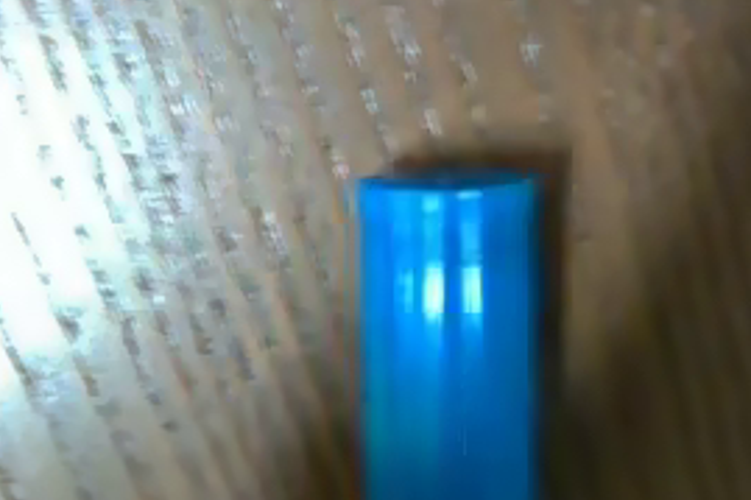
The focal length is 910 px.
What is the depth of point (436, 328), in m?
0.072
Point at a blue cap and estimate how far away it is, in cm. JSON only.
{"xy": [448, 238], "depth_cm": 7.0}
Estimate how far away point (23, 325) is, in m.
0.081
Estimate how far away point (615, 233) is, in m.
0.082
